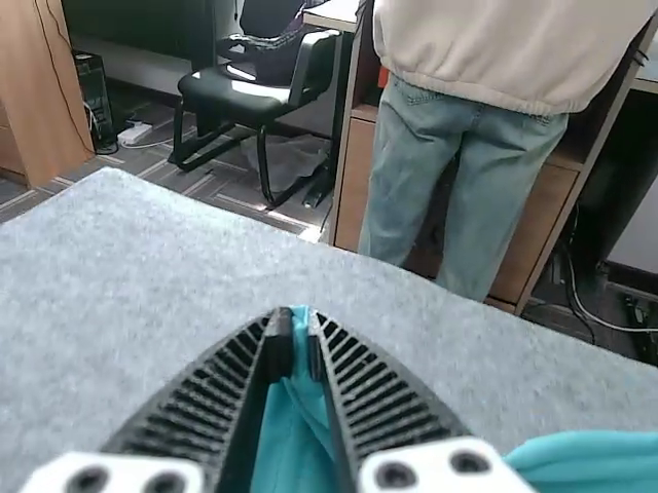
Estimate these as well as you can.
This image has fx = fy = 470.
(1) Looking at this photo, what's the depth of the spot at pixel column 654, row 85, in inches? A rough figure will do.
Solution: 38 in
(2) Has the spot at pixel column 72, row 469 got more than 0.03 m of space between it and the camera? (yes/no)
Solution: yes
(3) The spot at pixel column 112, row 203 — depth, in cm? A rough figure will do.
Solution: 51 cm
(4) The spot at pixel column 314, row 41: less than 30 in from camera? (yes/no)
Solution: no
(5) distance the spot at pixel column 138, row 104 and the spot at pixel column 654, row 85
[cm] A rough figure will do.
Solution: 236 cm
